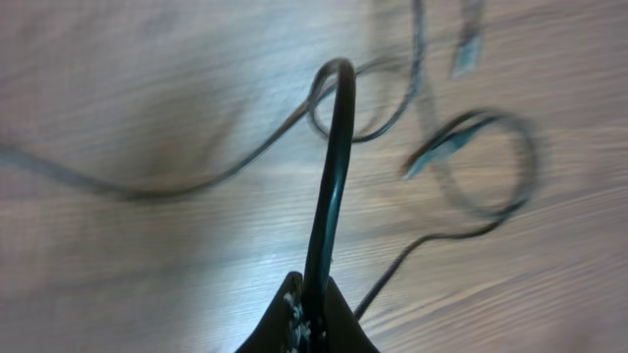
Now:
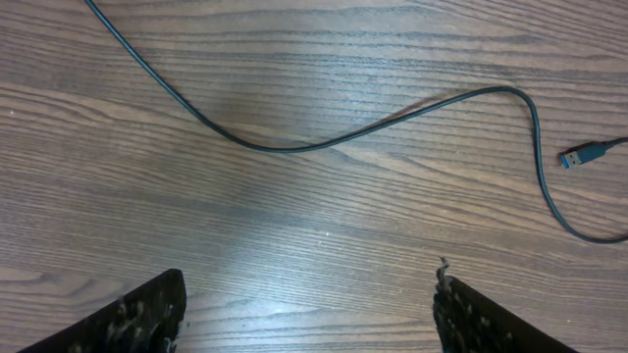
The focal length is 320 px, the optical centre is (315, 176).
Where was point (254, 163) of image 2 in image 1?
[171, 213]
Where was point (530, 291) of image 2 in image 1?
[485, 242]
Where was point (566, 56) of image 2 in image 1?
[440, 14]
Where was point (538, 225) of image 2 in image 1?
[471, 178]
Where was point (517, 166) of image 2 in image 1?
[432, 130]
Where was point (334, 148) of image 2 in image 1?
[247, 172]
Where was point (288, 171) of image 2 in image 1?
[209, 209]
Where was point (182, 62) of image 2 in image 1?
[53, 136]
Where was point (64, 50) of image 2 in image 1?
out of view
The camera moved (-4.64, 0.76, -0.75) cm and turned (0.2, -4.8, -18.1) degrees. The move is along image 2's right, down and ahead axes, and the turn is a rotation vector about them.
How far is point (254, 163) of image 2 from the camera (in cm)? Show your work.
In image 1: (171, 213)
Lens distortion: small
With the camera's turn undone = (171, 213) rotated by (-0.2, 4.8, 18.1) degrees = (197, 172)
Parallax in x = 197 - 254 = -57 px
Pixels from centre = 197 - 315 = -118 px
Depth = (focal length * move right - pixels from centre * move ahead) / parallax = (320 * (-4.64) - (-118) * (-0.75)) / (-57) = (-1484.8 - 88.5) / (-57) = -1573.3 / (-57) = 27.6 cm
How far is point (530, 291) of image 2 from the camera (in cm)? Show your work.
In image 1: (485, 242)
Lens distortion: small
With the camera's turn undone = (485, 242) rotated by (-0.2, 4.8, 18.1) degrees = (490, 303)
Parallax in x = 490 - 530 = -40 px
Pixels from centre = 490 - 315 = 175 px
Depth = (focal length * move right - pixels from centre * move ahead) / parallax = (320 * (-4.64) - 175 * (-0.75)) / (-40) = (-1484.8 - (-131.25)) / (-40) = -1353.55 / (-40) = 33.8 cm
